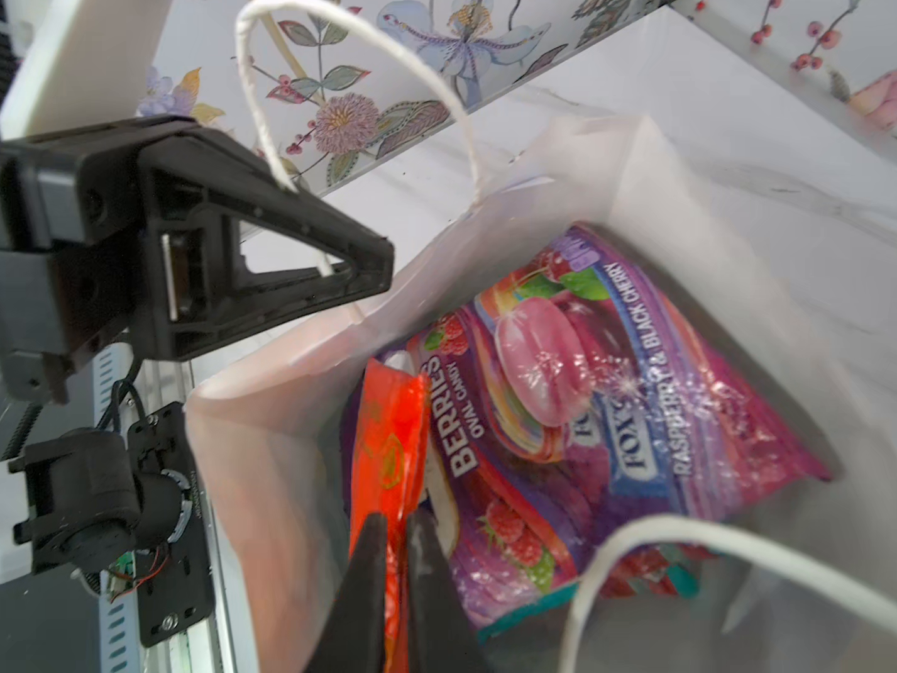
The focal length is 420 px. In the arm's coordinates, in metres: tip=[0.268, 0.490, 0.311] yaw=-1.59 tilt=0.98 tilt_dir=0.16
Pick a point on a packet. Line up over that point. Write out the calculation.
Packet: pixel (620, 406)
Going straight down, the gripper lands at: (476, 531)
Offset right in the picture ≈ 0.070 m
Offset up in the picture ≈ 0.037 m
Picture right, in the arm's axes = (cos(yaw), sin(yaw)) = (cos(-1.59), sin(-1.59)) = (-0.019, -1.000)
Picture up, in the arm's axes = (-sin(yaw), cos(yaw)) = (1.000, -0.019)
Move = offset right × picture right + offset up × picture up = 0.070 × (-0.019, -1.000) + 0.037 × (1.000, -0.019) = (0.036, -0.071) m
New position = tip + move = (0.268, 0.490) + (0.036, -0.071) = (0.304, 0.419) m
Distance to move = √(0.036² + (-0.071)²) = 0.080 m
Lined up before the move (within 0.02 m)? 0.080 ≥ 0.02, so no
